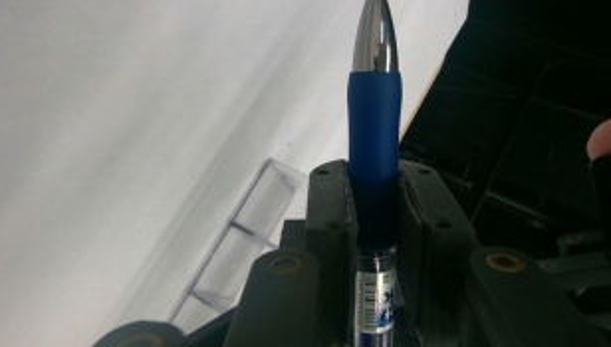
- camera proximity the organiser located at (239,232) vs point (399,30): the organiser located at (239,232)
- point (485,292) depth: 0.06 m
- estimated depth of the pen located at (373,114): 0.10 m
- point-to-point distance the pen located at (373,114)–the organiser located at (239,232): 0.17 m
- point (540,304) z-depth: 0.06 m
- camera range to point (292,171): 0.28 m
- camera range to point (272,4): 0.19 m
